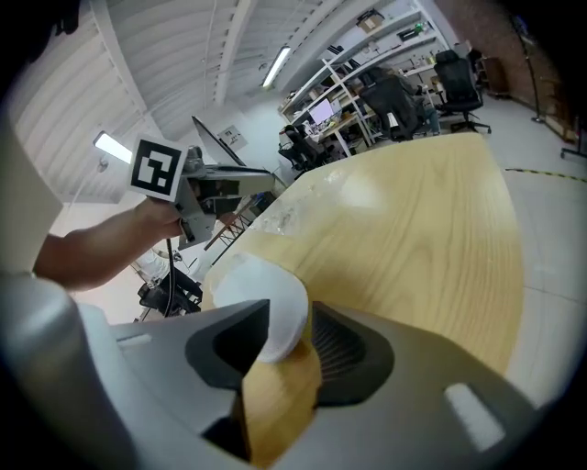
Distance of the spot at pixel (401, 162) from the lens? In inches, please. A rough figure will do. About 8 in.
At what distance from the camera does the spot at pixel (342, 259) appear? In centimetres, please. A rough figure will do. I'd say 15 cm.
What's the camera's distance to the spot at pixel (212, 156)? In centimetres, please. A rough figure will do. That's 180 cm.
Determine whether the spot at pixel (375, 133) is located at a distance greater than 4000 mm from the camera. No
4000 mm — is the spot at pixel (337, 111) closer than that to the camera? Yes
